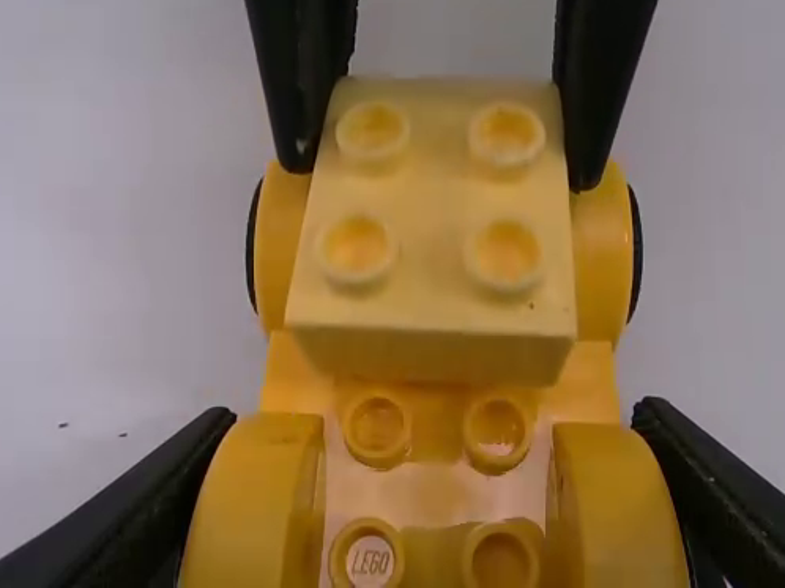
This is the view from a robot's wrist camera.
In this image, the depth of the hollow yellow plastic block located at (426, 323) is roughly 7.2 cm.
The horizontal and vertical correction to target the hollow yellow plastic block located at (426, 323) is 0.1 cm left and 2.9 cm up.
